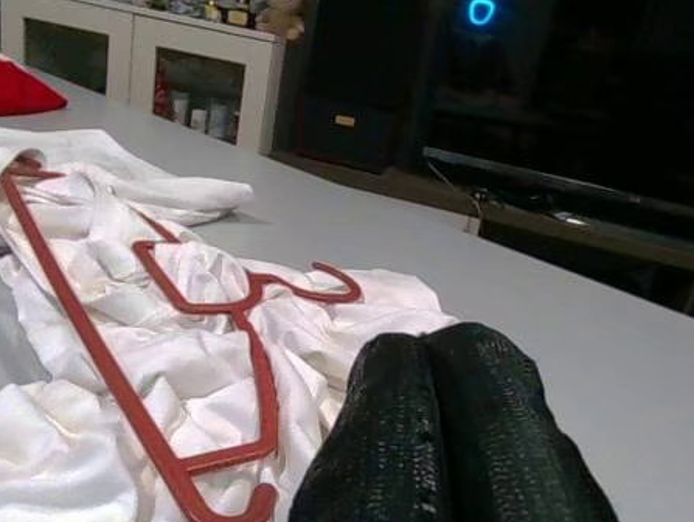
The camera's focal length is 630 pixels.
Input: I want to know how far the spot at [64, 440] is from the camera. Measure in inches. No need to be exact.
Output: 9 inches
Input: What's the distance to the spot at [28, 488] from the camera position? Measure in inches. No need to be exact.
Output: 8 inches
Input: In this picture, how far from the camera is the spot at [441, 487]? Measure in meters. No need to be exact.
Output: 0.06 meters
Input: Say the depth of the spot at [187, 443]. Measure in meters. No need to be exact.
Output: 0.23 meters
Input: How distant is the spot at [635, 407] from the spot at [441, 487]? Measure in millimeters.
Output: 372 millimeters
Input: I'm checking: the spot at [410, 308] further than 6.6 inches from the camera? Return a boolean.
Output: true
